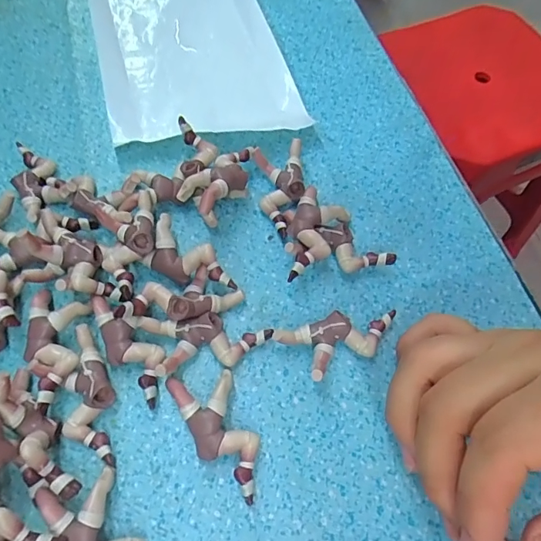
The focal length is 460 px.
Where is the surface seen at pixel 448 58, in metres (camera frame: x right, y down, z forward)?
(0.326, -0.387, 0.833)

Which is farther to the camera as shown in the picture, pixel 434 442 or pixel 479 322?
pixel 479 322

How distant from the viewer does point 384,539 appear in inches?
7.17

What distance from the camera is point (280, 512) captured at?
0.607 ft

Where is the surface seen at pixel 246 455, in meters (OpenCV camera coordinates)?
(-0.010, 0.076, 0.186)

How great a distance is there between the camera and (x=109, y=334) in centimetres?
20.5

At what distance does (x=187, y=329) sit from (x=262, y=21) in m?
0.229

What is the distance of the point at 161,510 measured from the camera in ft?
0.602

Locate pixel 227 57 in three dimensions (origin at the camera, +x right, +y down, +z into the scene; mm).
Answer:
(-29, -145, 311)

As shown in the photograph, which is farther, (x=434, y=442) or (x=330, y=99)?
(x=330, y=99)

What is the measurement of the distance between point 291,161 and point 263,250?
55 mm

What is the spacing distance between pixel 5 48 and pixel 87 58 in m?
0.057

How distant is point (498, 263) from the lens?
244mm

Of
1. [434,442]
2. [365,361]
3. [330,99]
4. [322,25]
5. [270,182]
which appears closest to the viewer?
[434,442]

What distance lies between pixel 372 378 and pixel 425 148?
14.9 cm

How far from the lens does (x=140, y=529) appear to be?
180 millimetres

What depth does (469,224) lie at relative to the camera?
254 mm

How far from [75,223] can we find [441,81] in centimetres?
85.6

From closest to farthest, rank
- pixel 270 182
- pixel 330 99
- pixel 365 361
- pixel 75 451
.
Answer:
pixel 75 451 < pixel 365 361 < pixel 270 182 < pixel 330 99

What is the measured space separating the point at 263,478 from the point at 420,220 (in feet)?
0.513

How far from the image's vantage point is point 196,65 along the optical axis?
12.20 inches

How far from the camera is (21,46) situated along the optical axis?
310 millimetres

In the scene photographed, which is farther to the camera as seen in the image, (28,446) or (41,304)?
(41,304)
